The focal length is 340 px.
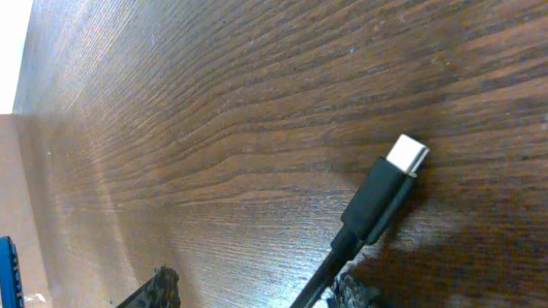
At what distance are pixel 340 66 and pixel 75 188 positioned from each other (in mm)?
355

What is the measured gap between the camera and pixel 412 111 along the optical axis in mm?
79

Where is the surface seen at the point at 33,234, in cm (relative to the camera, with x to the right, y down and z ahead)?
(-55.0, 18.3, 73.4)

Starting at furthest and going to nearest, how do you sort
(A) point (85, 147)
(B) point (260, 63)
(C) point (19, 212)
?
(C) point (19, 212) → (A) point (85, 147) → (B) point (260, 63)

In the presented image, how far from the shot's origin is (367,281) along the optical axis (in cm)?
9.4

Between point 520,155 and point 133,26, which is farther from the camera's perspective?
point 133,26

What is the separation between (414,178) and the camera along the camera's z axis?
0.254 ft

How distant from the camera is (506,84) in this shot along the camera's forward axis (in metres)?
0.065

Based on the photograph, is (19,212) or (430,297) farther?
(19,212)

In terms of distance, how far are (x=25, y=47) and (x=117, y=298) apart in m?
0.408

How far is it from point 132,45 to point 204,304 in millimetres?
148

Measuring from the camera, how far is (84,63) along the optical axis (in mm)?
266

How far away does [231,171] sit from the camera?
135 millimetres

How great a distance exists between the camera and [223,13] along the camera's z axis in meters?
0.126

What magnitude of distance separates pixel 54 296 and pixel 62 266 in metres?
0.216

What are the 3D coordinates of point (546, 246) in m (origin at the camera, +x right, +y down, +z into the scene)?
(0.051, 0.017, 0.064)

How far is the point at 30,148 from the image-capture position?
1.940 ft

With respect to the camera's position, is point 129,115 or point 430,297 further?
point 129,115

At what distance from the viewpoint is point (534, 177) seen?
6.4 centimetres

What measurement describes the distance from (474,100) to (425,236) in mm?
32

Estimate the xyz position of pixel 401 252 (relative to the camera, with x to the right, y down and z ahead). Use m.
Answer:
(0.032, 0.025, 0.085)

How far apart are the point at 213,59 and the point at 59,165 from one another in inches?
14.47

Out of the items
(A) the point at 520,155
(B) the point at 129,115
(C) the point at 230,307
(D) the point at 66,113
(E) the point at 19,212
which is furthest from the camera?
(E) the point at 19,212
